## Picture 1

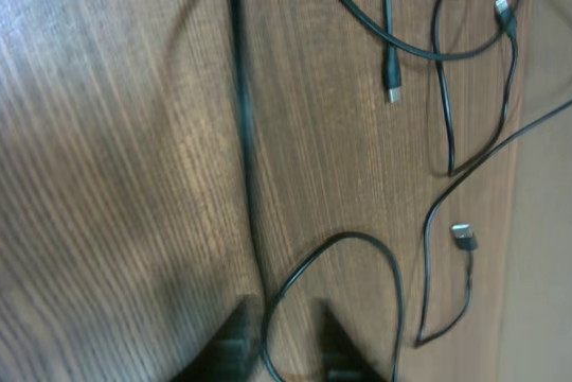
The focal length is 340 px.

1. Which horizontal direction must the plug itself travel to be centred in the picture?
left
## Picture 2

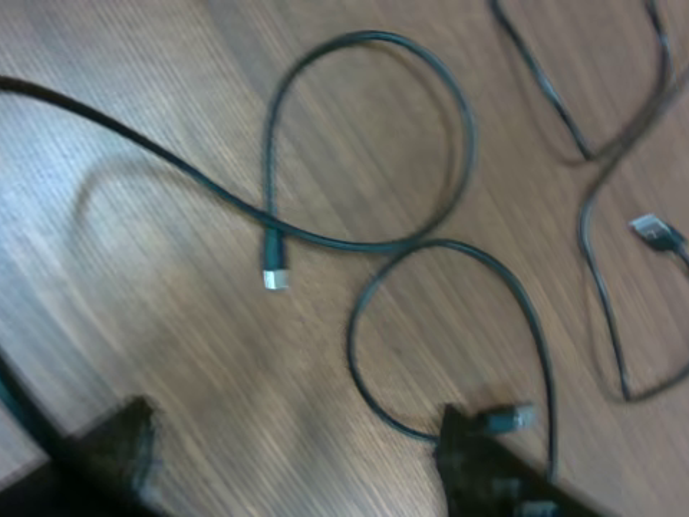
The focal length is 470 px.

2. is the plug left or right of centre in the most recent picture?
right
